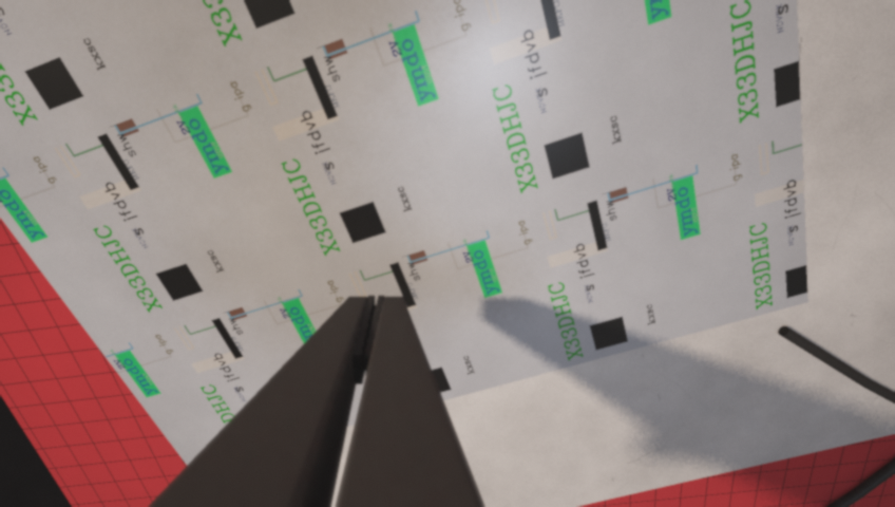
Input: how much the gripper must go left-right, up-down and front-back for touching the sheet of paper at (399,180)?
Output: Right 0.6 centimeters, then up 3.1 centimeters, then forward 4.1 centimeters.
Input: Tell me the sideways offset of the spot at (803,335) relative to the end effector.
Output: Right 18.0 centimeters.
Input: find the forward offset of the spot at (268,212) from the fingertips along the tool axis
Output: 4.1 centimeters.
